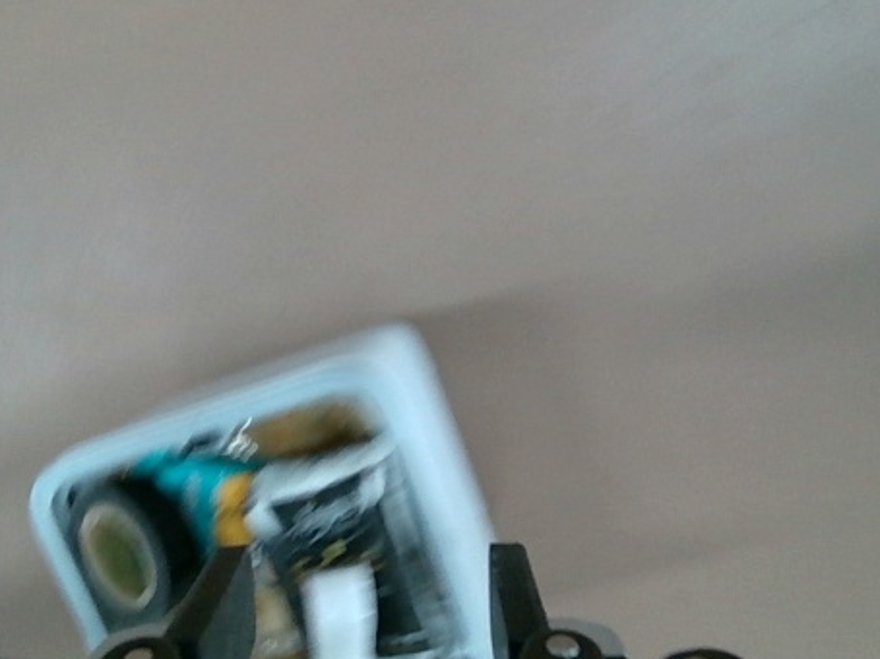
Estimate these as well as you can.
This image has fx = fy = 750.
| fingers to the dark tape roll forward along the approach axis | 11 cm |
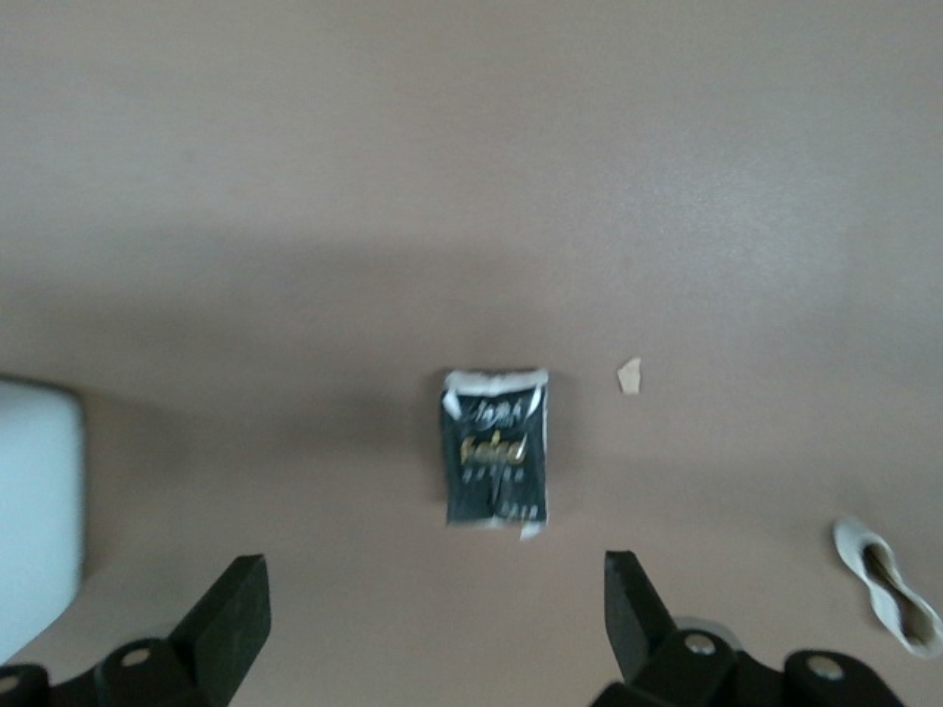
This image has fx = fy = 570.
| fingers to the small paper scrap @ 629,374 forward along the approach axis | 13 cm |
